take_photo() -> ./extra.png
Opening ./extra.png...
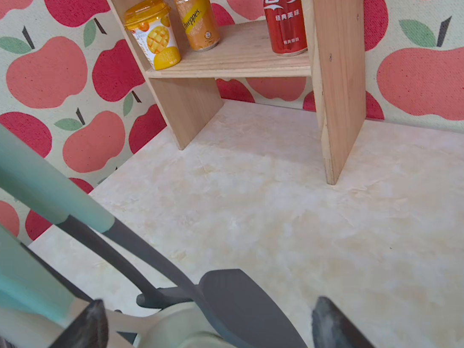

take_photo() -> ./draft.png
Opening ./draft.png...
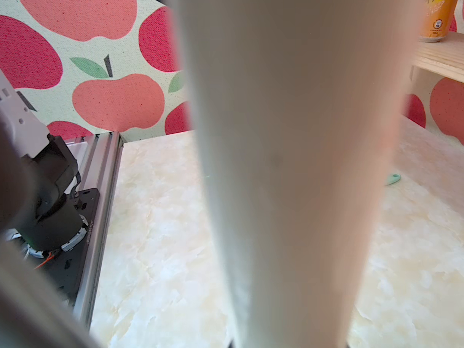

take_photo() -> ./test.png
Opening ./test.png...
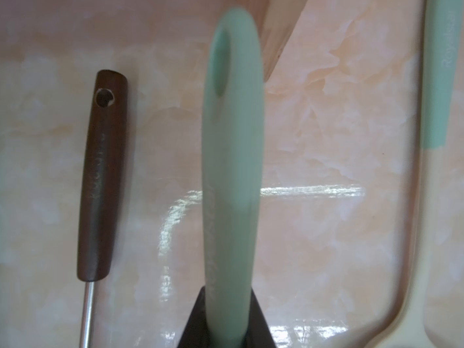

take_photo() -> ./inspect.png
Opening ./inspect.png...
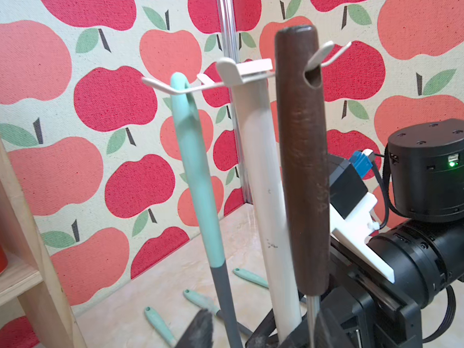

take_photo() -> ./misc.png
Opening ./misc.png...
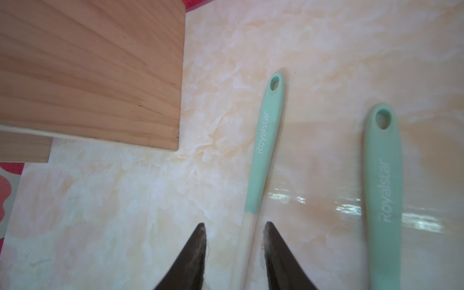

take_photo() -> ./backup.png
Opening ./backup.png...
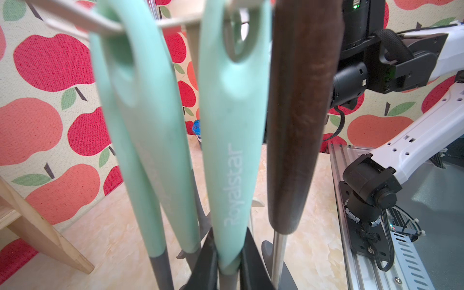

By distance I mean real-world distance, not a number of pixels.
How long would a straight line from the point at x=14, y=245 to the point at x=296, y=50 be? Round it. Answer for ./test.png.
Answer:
22 centimeters
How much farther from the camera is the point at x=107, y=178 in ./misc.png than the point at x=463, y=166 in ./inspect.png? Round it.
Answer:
8 centimeters
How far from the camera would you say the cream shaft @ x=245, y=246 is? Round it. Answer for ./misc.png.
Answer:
14 centimeters
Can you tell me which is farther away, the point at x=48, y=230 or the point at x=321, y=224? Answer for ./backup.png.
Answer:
the point at x=321, y=224
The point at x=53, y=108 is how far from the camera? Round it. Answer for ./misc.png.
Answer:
10 centimeters
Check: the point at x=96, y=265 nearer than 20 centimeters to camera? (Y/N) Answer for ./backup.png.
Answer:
N
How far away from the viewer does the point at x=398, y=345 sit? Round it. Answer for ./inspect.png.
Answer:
14 centimeters
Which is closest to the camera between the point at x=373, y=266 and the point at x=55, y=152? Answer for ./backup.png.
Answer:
the point at x=373, y=266
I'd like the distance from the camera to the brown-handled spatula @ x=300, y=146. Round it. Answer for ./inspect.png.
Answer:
10 centimeters
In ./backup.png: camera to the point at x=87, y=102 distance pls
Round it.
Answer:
51 centimeters
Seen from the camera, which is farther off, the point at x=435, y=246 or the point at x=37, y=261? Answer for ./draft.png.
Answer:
the point at x=37, y=261
